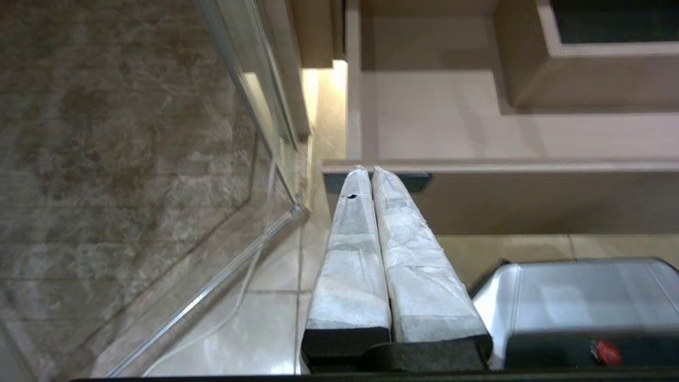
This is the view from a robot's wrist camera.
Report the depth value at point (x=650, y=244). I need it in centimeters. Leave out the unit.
70.7
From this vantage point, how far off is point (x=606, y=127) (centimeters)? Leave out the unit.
52.5
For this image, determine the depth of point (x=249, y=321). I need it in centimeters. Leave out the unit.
64.9
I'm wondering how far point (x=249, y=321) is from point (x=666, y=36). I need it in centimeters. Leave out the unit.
90.7
